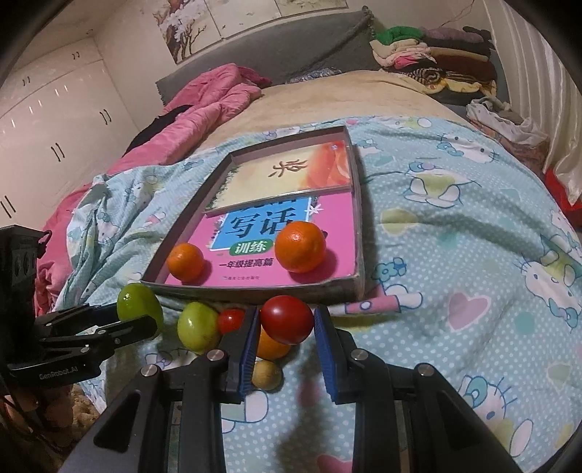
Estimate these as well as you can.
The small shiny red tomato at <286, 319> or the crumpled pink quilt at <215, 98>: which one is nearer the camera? That's the small shiny red tomato.
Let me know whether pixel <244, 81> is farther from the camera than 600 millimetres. Yes
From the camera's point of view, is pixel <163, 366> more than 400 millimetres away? No
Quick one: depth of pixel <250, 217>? Pixel <250, 217> sits about 265 millimetres away.
